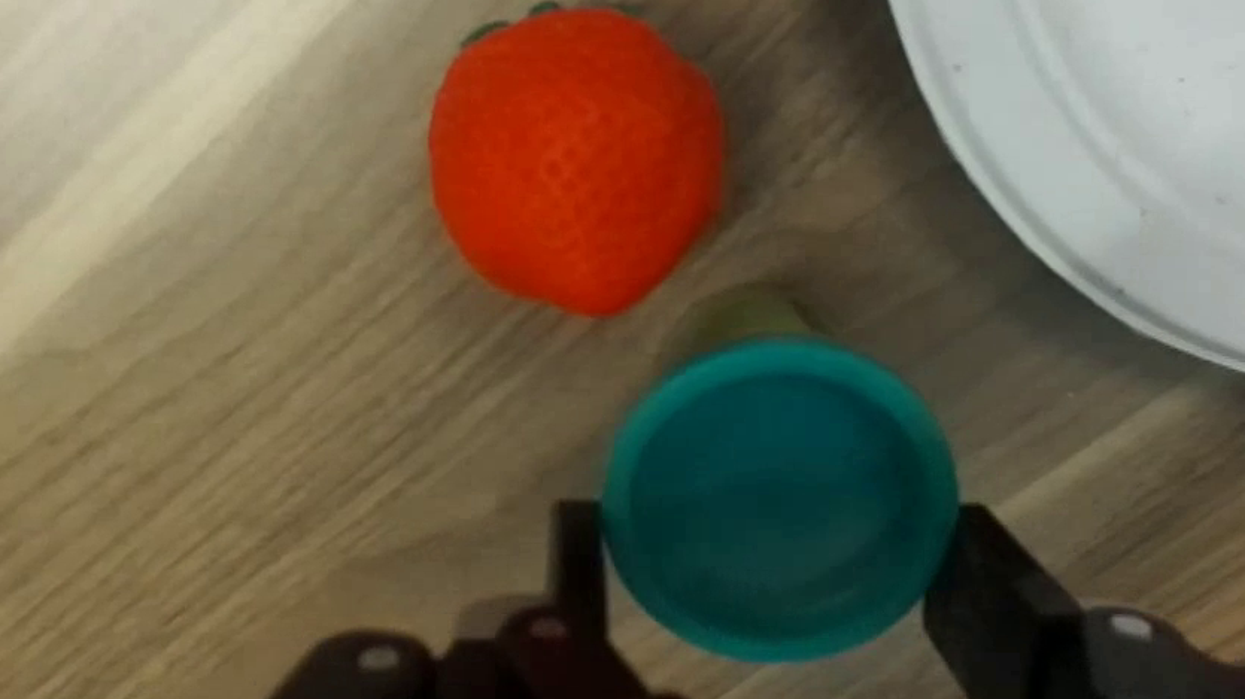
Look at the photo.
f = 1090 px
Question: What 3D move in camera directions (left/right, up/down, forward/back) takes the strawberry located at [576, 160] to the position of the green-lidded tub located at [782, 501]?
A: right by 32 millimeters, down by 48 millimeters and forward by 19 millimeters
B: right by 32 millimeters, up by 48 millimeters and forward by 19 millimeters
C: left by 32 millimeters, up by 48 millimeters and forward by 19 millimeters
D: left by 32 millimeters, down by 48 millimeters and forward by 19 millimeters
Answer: A

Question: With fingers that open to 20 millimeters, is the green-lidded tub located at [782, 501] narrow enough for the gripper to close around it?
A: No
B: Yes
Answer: A

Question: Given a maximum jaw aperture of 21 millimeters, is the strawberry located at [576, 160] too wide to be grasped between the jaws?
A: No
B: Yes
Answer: B

